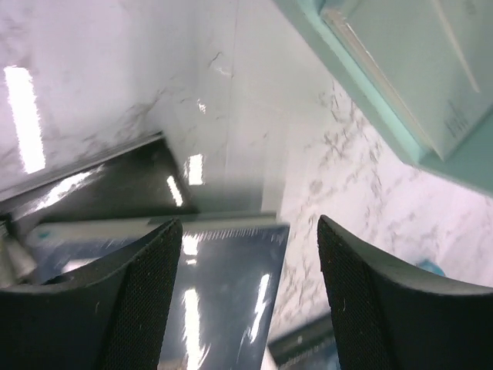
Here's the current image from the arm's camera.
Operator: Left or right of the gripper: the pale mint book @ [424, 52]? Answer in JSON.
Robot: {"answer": "right"}
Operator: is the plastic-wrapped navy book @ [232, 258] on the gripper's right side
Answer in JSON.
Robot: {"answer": false}
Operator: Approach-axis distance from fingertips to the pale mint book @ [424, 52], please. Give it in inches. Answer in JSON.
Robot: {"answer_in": 4.1}
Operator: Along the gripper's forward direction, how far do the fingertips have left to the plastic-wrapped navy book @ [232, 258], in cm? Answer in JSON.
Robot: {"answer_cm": 0.9}
